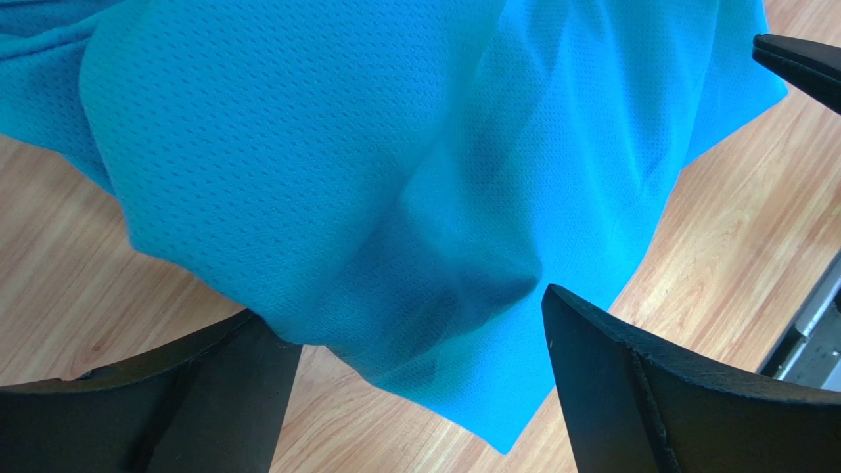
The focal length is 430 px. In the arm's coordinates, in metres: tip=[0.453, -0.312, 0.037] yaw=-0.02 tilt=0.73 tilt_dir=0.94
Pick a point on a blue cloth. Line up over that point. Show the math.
Blue cloth: at (340, 198)
Spot straight below the gripper: (398, 272)
Error right in the picture ≈ -0.037 m
Error up in the picture ≈ 0.044 m
Picture right, in the arm's axes = (cos(yaw), sin(yaw)) = (cos(-0.02), sin(-0.02)) = (1.000, -0.020)
Picture up, in the arm's axes = (-sin(yaw), cos(yaw)) = (0.020, 1.000)
Move = error right × picture right + error up × picture up = -0.037 × (1.000, -0.020) + 0.044 × (0.020, 1.000) = (-0.036, 0.045) m
Goal = tip + move = (0.453, -0.312) + (-0.036, 0.045) = (0.417, -0.267) m
Distance to move = √((-0.036)² + 0.045²) = 0.058 m
Lined up before moving (within 0.02 m)? 0.058 ≥ 0.02, so no
